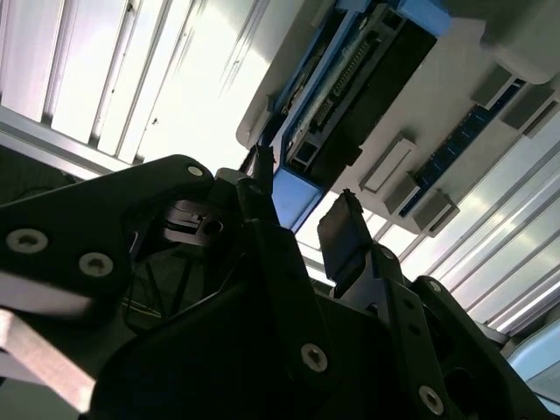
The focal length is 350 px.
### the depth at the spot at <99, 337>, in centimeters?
About 6.2 cm.

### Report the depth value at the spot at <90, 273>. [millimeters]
About 62 mm.

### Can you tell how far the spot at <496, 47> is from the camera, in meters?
About 0.131 m.

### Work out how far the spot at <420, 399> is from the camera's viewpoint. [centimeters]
About 6.6 cm.

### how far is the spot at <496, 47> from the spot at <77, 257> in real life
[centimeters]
About 15.5 cm.

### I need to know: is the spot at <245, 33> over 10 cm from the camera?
Yep.

